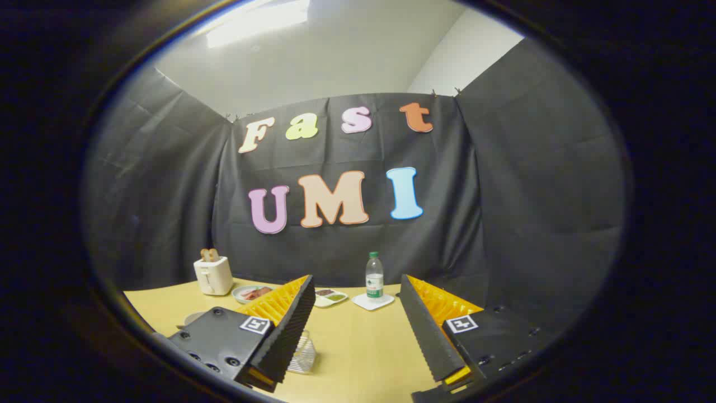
Between the surface at (413, 77) and the surface at (224, 153), the lens is nearest to the surface at (224, 153).
The surface at (286, 139) appears at a camera distance of 1021 millimeters.
Between the surface at (507, 178) and the surface at (255, 159), the lens is nearest to the surface at (507, 178).
The range from the camera to the surface at (414, 94) is 996 millimeters.
From the surface at (507, 178) to the surface at (413, 77) it is 2102 millimeters.
From the viewpoint of this photo, the surface at (224, 214) is 965 millimeters away.
